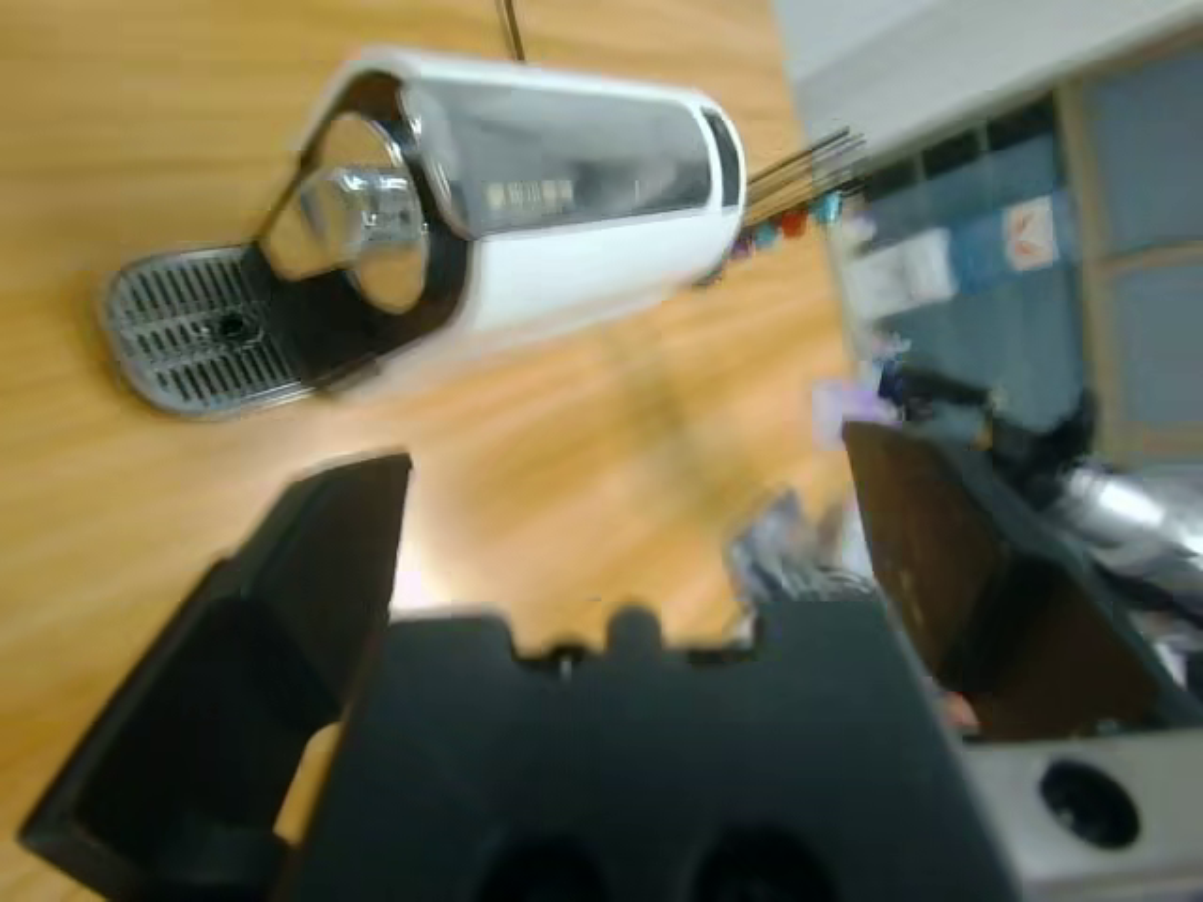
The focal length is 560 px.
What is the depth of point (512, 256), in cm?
20.1
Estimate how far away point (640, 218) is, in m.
0.239
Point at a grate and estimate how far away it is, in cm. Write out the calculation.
Pixel: (198, 352)
Edges: (162, 255), (230, 414)
Apparent span = sqrt((230 - 162)^2 + (414 - 255)^2) = 173 px
Real span: about 8.2 cm
Distance = focal length * real span / apparent span = 560 * 8.2 / 173 = 26.5 cm
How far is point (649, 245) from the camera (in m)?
0.252
